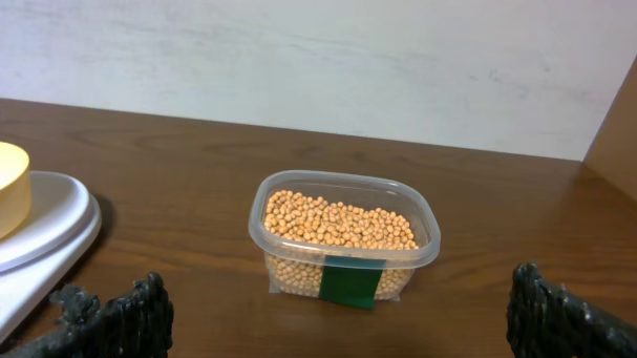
What's the along-axis gap between the gripper tips and the yellow scoop? -> 18.3 cm
What's the along-axis gap between the gripper tips and the scale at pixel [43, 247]? -> 15.0 cm
What's the along-axis gap between the gripper tips and the green label? -> 14.6 cm
Give the horizontal offset in the image from the fingertips to the scale. -> Left by 23.0 cm
Left of the end effector or right of it, where's the green label? -> Right
How far to the side of the end effector does the yellow scoop lie? -> Left by 25.8 cm
